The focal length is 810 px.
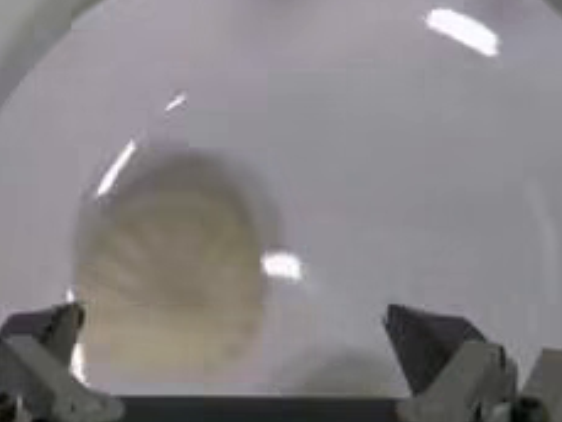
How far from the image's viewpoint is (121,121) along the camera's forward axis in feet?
1.075

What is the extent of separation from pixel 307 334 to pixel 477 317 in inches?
3.00

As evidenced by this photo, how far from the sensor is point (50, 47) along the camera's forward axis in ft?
1.007

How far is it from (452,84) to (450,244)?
70 millimetres

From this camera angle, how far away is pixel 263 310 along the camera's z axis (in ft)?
1.174

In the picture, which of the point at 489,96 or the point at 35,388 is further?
the point at 489,96

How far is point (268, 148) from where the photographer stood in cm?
34.5

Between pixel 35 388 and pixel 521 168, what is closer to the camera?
pixel 35 388

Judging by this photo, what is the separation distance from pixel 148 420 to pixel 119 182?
0.185 meters

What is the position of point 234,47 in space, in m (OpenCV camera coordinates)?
(-0.020, -0.068, 0.330)

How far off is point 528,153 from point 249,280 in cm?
13.2

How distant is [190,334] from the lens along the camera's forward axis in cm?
35.2

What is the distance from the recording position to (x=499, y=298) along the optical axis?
373 millimetres

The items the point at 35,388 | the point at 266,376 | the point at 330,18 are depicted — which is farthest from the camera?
the point at 266,376

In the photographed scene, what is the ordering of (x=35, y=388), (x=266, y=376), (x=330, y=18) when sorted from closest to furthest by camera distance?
(x=35, y=388) → (x=330, y=18) → (x=266, y=376)

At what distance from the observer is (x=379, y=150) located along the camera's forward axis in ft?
1.156

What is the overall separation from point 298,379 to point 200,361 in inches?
1.75

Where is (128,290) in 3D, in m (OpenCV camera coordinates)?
(-0.065, 0.034, 0.343)

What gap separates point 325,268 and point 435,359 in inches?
6.53

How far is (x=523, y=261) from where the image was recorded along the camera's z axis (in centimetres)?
37.1

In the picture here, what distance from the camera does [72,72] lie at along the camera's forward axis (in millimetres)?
313

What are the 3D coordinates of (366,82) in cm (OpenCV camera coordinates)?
(3.6, -5.5, 34.3)
